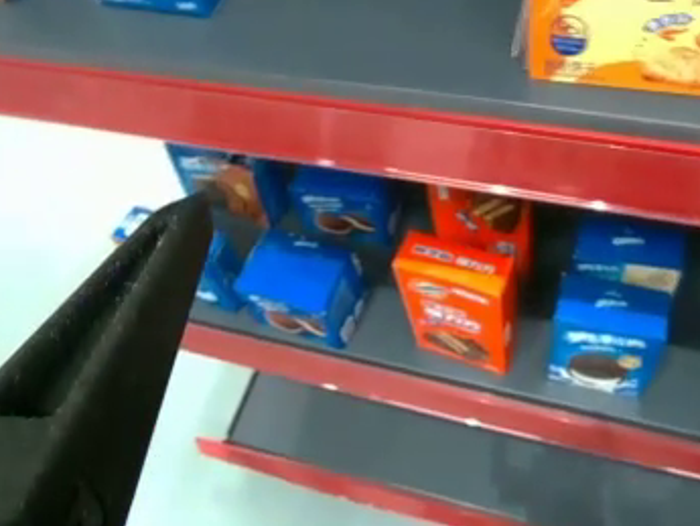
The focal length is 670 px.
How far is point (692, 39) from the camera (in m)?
0.30
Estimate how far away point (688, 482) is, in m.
1.03
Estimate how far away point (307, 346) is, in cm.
76.0
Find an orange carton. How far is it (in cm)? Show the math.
Pixel: (453, 277)
Edges: (400, 287), (511, 317)
Apparent size = sqrt((511 - 400)^2 + (317 - 287)^2) = 115 px
Actual size: about 10.6 cm
Depth = focal length * actual size / apparent size = 670 * 10.6 / 115 = 61.8 cm
